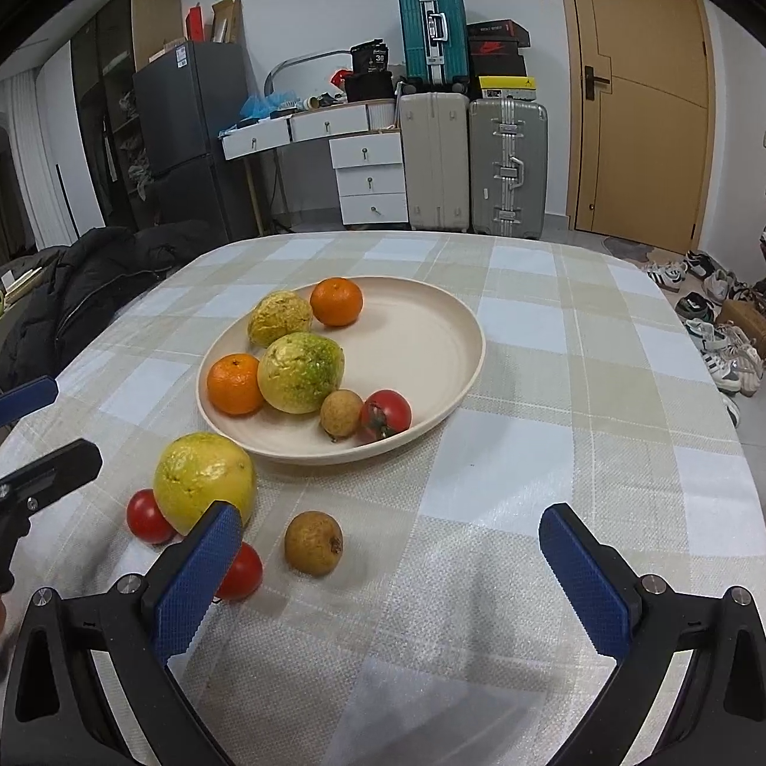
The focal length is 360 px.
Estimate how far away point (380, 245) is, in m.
0.46
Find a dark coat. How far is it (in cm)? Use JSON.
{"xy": [110, 264], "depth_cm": 63.5}
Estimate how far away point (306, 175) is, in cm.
255.2
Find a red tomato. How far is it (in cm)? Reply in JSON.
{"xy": [385, 413], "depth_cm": 19.3}
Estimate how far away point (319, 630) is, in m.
0.14
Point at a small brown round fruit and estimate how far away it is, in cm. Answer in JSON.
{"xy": [313, 544], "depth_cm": 14.6}
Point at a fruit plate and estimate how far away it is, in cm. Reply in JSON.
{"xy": [415, 342], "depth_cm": 27.6}
